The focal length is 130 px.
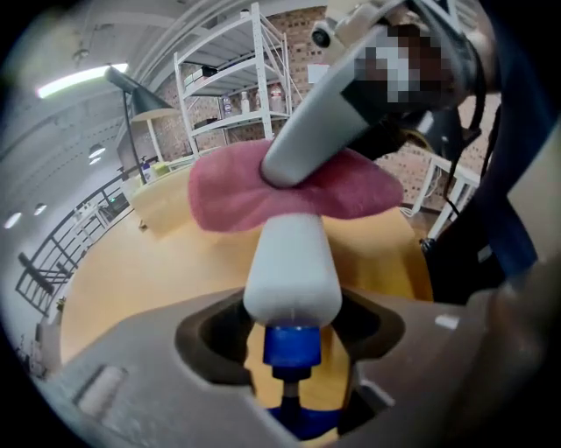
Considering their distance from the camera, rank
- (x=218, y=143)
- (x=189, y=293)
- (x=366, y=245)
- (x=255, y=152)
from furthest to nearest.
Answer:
1. (x=218, y=143)
2. (x=366, y=245)
3. (x=189, y=293)
4. (x=255, y=152)

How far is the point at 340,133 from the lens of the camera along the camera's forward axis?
6.0 cm

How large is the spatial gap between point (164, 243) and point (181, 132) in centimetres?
274.4

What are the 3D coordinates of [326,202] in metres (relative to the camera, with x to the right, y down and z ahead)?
(0.032, -0.015, 0.101)

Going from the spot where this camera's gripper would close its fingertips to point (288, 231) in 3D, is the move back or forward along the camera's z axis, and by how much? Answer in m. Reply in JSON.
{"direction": "back", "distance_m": 0.052}

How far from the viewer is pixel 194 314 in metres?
0.03

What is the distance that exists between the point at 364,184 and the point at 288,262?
8.8 cm

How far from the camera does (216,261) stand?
157 millimetres

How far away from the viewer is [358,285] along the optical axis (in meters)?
0.12

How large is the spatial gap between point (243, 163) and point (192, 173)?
0.04m

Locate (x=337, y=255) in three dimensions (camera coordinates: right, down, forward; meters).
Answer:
(0.063, 0.042, 0.152)

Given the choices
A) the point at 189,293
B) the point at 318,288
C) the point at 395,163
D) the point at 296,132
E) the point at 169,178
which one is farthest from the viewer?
the point at 395,163

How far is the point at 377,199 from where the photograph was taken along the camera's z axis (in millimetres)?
94

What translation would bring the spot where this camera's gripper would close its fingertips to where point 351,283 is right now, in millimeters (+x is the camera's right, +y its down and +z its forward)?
(61, 11, 13)

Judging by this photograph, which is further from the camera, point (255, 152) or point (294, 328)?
point (255, 152)

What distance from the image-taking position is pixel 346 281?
4.95 inches

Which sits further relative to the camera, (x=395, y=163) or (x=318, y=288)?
(x=395, y=163)

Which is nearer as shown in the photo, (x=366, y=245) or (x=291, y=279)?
(x=291, y=279)

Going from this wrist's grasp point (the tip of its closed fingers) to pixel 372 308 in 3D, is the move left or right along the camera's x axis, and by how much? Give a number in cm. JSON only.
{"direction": "right", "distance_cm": 2.3}

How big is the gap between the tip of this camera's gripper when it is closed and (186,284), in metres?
0.13

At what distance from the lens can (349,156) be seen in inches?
3.60

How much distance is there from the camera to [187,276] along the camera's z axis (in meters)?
0.14

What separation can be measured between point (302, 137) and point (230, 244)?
0.543 feet

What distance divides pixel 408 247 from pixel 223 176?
0.23m

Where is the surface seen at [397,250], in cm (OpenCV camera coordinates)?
(15.0, 3.9, 14.5)

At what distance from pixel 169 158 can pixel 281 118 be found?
267.0cm

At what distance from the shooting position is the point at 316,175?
0.10 m
